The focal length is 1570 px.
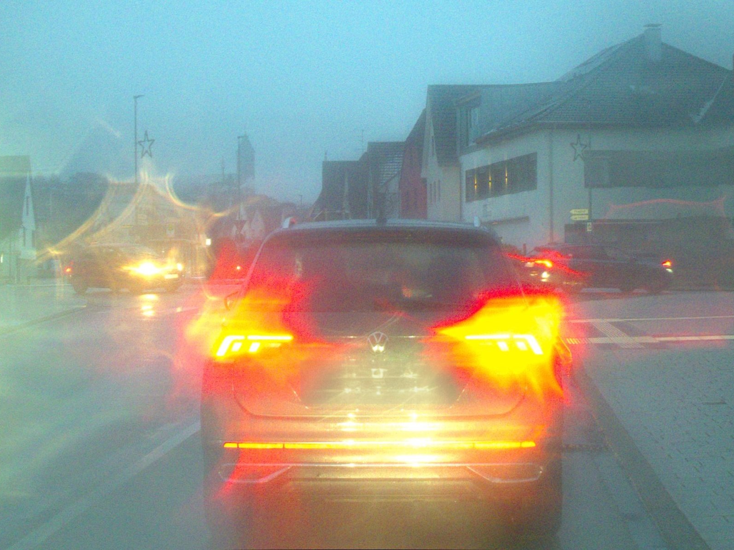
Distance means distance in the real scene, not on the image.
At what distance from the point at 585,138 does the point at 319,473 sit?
66.8 meters

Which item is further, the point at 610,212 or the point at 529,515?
the point at 610,212

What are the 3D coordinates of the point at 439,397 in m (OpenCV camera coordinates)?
(0.33, 0.55, 7.18)

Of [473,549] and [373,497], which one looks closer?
[373,497]

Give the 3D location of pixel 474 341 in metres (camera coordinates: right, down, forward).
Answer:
(0.49, 0.30, 7.17)

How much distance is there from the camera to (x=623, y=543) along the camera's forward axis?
802 cm

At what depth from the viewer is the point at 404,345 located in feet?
23.7

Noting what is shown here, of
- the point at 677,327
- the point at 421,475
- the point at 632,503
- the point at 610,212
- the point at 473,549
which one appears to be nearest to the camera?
the point at 421,475

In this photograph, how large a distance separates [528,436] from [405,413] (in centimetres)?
57

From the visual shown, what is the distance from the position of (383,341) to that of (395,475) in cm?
61

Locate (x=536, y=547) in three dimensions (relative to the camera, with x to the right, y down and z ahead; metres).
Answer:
(0.82, 1.30, 7.56)

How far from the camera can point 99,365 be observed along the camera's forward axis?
1876 centimetres

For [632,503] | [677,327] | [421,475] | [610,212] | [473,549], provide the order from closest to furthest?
1. [421,475]
2. [473,549]
3. [632,503]
4. [677,327]
5. [610,212]

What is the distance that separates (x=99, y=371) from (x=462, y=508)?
12101mm

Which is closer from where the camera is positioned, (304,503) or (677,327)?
(304,503)

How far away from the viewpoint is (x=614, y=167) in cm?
7306

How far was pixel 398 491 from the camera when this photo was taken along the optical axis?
713 cm

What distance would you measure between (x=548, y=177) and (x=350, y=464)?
6699cm

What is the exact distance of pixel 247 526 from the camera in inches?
286

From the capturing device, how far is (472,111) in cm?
728

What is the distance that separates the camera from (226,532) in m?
7.20

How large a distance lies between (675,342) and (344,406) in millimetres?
14983

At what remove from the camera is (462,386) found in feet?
23.6
